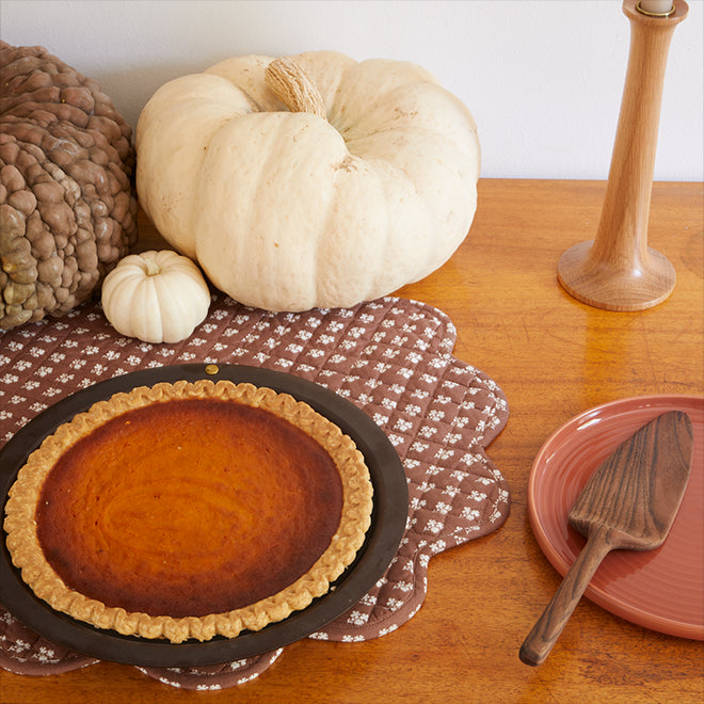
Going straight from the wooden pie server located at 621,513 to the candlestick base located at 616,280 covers 10.7 in.
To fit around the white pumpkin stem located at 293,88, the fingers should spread 1.1 in.
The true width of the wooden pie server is 2.4 in.
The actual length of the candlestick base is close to 3.7 in.
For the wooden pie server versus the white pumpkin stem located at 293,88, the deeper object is the white pumpkin stem.
